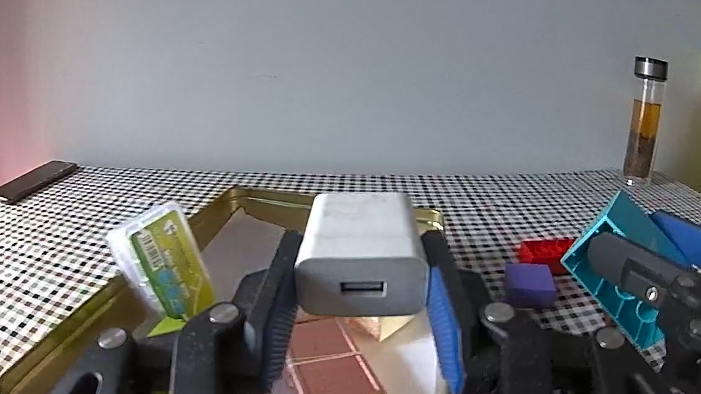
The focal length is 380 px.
If a robot told to pick up whichever of the purple cube located at (x=530, y=283) or the white USB charger is on the right grabbed the wrong one, which did it grab?
Answer: The white USB charger
In a NumPy image array indexed as img[row, col] with row 0 at the top, is the row index of the copper-pink palette larger than that of the green-and-white pack?
Answer: Yes
Suppose the green-and-white pack stays put and the copper-pink palette gets nudged away from it. Seen from the camera, does the copper-pink palette slide right or left?
Answer: Right
After a vertical flip (top swapped with bottom), which half of the image would the green-and-white pack be in, right or left?
Answer: Left
If the image were spun half a turn in its own plane, would the purple cube located at (x=530, y=283) lie to the left or right of the copper-pink palette?
Answer: Left
If this were one lens of a stereo pair, which would show the smaller disparity between left and right images: the white USB charger or the green-and-white pack?
Answer: The green-and-white pack
